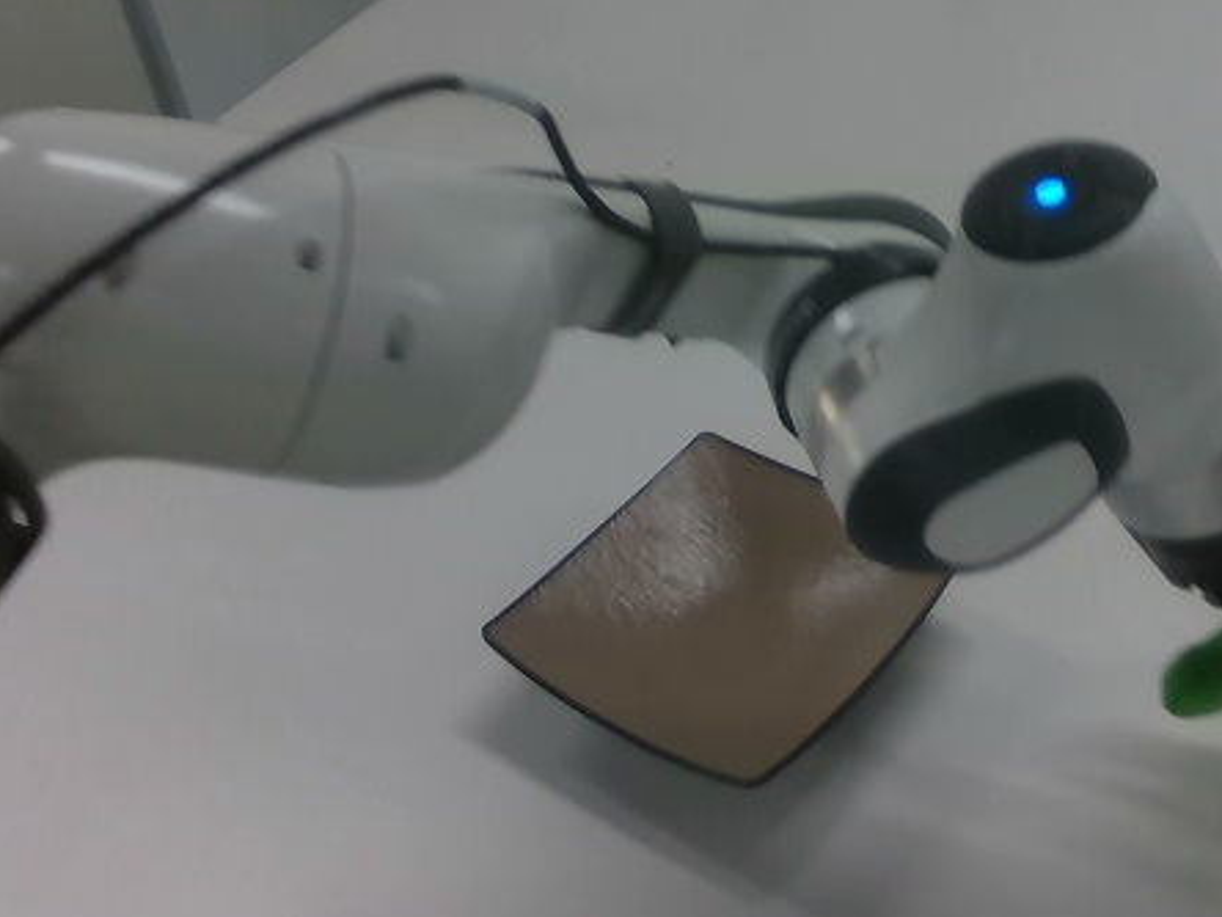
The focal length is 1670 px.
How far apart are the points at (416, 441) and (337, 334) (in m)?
0.047
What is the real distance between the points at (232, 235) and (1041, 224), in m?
0.278
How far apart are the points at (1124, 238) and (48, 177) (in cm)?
35.0
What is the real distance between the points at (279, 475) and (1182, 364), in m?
0.324
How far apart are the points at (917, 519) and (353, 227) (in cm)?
23.9
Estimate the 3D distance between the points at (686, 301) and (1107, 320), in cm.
17.4
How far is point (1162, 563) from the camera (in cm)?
74.1
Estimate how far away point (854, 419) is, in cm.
62.9
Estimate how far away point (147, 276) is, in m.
0.473
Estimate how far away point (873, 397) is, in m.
0.626
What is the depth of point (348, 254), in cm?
49.6
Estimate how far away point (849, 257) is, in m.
0.683
